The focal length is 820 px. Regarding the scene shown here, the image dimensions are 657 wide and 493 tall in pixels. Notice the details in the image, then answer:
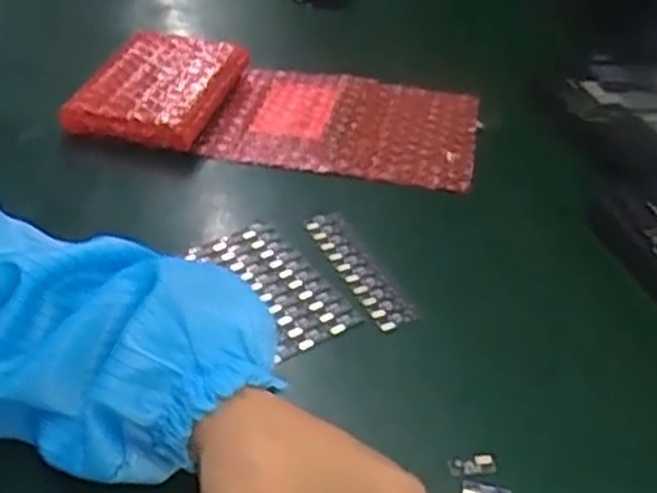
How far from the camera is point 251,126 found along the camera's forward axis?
0.578 m

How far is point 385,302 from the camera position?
0.443 metres

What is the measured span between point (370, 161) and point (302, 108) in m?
0.077

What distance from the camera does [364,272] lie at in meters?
0.462

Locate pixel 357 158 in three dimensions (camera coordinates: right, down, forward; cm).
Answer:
(1.9, -5.9, 54.6)

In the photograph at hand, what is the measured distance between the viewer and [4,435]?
359mm

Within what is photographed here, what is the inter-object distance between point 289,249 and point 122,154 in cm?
14.8

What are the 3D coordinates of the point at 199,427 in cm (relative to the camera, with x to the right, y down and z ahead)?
(-4.7, 6.5, 29.7)

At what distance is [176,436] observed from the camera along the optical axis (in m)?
0.302

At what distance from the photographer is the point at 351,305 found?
44.4 centimetres

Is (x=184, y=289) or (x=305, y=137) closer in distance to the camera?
(x=184, y=289)

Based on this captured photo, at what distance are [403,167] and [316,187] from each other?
0.062m

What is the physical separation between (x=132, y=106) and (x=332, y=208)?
15.9 cm

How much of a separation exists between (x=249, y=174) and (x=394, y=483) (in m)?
0.292

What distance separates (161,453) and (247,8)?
0.755 m

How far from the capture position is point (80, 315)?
0.322 m

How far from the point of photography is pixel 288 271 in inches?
18.24

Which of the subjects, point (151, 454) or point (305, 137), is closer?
point (151, 454)

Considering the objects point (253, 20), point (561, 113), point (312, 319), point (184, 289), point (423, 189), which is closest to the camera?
point (184, 289)

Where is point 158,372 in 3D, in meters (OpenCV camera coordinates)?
(-0.062, 0.046, 0.297)

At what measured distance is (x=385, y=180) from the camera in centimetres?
54.1

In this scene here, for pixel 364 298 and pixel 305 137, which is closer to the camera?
pixel 364 298

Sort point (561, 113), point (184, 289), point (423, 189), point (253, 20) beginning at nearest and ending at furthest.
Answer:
point (184, 289) → point (423, 189) → point (561, 113) → point (253, 20)
